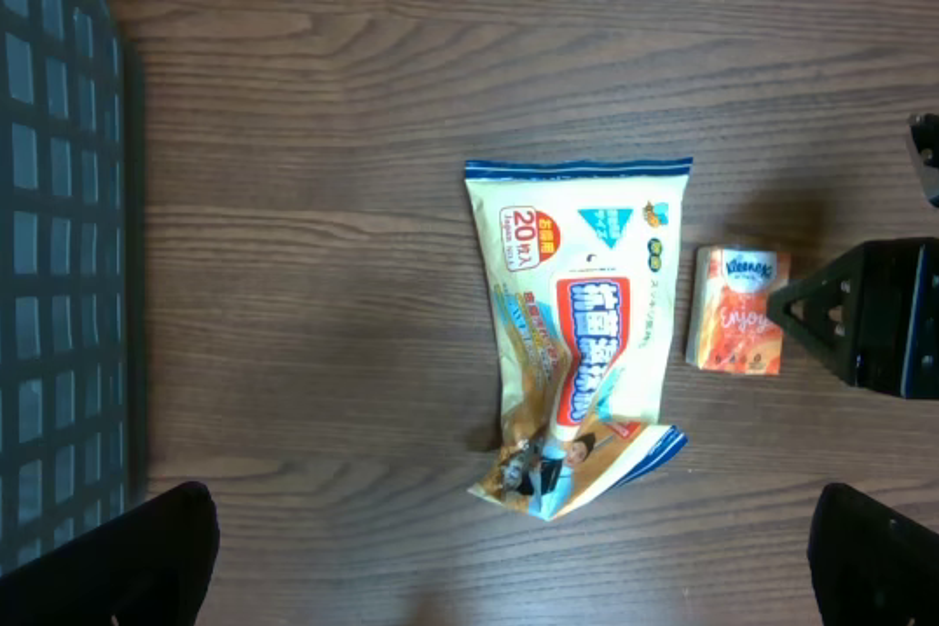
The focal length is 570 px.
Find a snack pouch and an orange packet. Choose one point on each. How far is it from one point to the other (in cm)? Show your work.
Snack pouch: at (576, 218), depth ≈ 32.7 cm
Orange packet: at (735, 339), depth ≈ 33.9 cm
Offset across the image ≈ 12.0 cm
Depth offset = 33.9 − 32.7 = 1.2 cm
Total distance = √(offset across the image² + depth offset²) = √(12.0² + 1.2²) = 12.1 cm
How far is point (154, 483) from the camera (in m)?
0.36
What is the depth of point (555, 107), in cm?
35.8
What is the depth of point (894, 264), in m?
0.23
